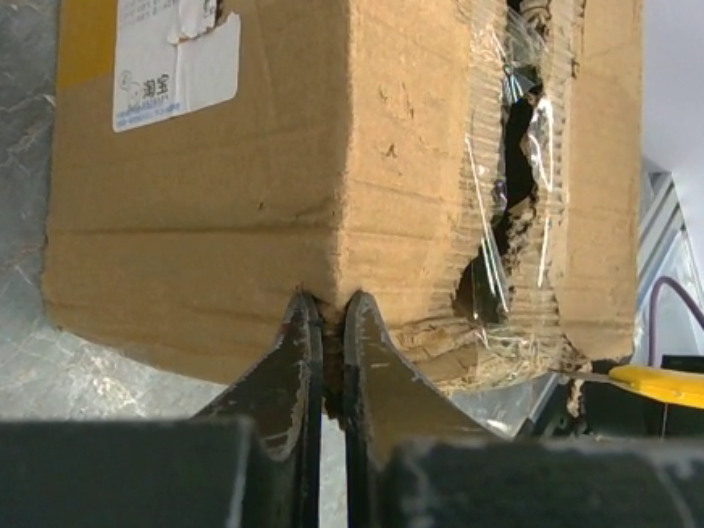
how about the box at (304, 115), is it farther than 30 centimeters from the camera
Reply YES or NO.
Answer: NO
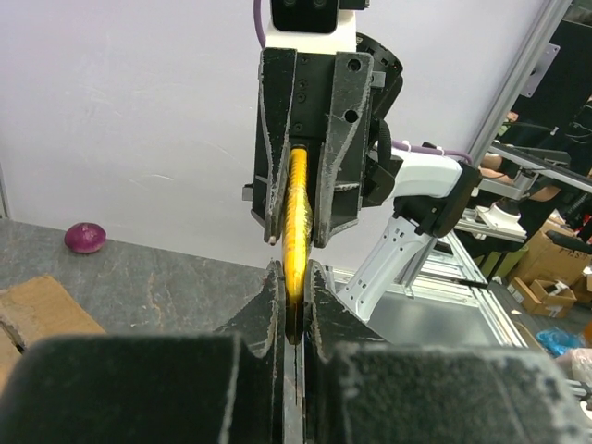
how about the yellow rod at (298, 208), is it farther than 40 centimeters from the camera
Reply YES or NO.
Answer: NO
